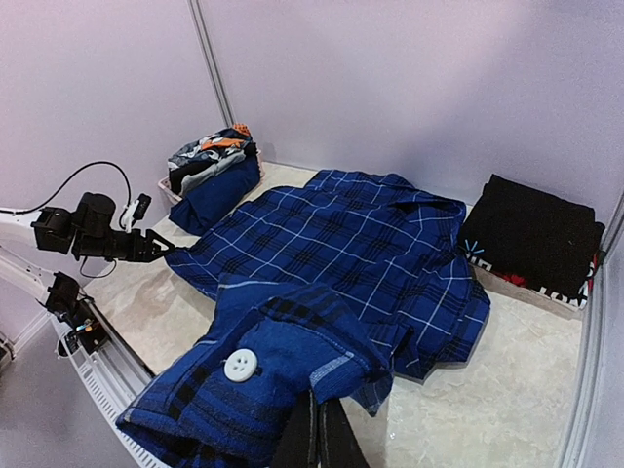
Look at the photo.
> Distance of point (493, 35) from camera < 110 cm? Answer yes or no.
yes
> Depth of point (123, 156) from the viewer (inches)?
33 in
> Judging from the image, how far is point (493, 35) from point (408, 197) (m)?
0.42 m
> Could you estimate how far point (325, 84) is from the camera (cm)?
81 cm
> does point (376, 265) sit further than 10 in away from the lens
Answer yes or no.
yes
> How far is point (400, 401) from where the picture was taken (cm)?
45 cm
